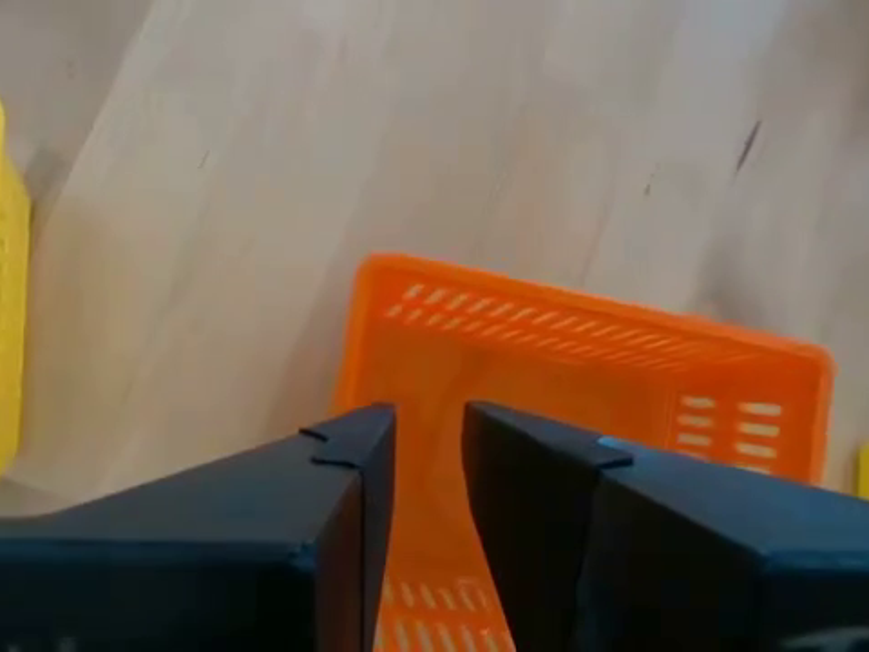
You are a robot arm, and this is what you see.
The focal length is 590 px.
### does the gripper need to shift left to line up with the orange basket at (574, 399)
no

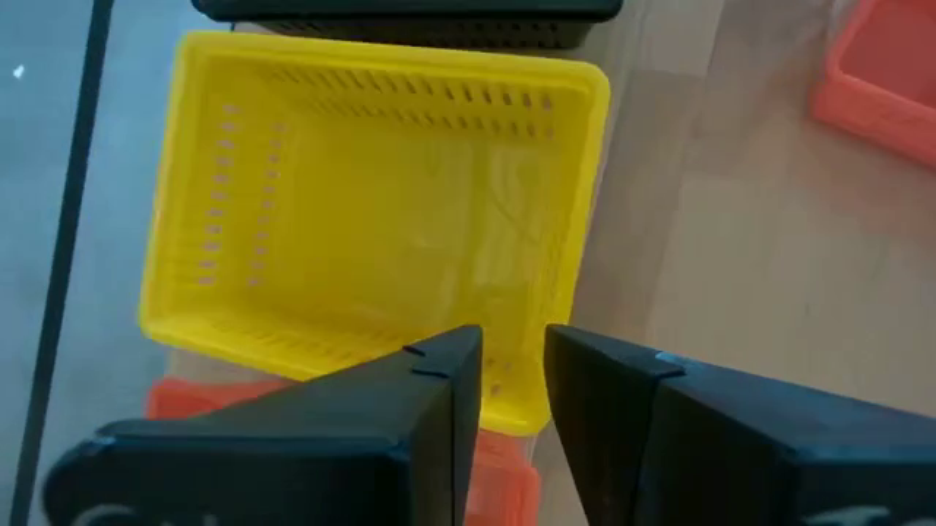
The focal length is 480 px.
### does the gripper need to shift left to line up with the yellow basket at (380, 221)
yes

